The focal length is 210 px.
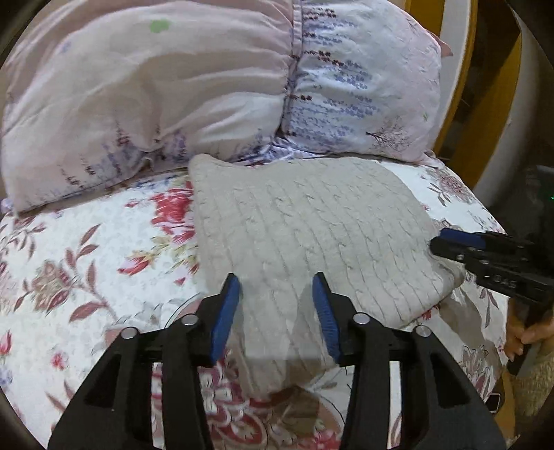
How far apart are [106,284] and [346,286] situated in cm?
20.6

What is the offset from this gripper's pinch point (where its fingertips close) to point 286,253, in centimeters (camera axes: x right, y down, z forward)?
(0.6, -1.6, 0.8)

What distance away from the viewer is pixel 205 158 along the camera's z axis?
24.0 cm

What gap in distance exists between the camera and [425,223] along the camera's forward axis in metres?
0.192

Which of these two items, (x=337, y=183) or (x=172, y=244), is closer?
(x=172, y=244)

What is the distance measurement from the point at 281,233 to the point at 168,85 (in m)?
0.213

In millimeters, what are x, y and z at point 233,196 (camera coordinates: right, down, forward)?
(-36, -24, 173)

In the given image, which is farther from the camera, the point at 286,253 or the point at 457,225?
the point at 457,225

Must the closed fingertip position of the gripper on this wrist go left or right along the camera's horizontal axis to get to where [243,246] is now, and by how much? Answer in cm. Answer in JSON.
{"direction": "left", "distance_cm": 2.1}

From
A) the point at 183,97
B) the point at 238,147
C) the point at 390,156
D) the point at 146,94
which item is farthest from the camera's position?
the point at 390,156

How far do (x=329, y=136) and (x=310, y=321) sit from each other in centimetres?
31.2

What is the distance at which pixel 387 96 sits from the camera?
304mm

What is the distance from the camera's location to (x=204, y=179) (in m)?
0.189

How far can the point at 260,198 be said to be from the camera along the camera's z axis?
17.5 centimetres

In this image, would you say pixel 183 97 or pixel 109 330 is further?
pixel 183 97

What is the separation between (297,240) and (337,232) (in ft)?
0.109

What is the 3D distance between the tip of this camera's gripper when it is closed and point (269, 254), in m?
0.017

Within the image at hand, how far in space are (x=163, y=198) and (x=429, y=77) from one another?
558 millimetres

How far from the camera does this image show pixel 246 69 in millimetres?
225

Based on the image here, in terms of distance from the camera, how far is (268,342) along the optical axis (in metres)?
0.102

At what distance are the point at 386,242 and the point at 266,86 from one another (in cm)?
25.4

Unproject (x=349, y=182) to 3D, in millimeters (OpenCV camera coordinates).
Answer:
(79, -46, 222)

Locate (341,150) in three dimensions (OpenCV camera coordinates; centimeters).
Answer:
(11.8, -13.7, 36.3)

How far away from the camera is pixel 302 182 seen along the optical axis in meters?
0.206

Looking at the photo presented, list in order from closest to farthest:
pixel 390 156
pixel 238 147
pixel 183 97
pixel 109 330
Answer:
pixel 109 330 < pixel 183 97 < pixel 238 147 < pixel 390 156

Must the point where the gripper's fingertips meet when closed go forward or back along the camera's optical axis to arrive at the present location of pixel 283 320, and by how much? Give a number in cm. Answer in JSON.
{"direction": "back", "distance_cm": 2.0}

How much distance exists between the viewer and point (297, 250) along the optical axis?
141mm
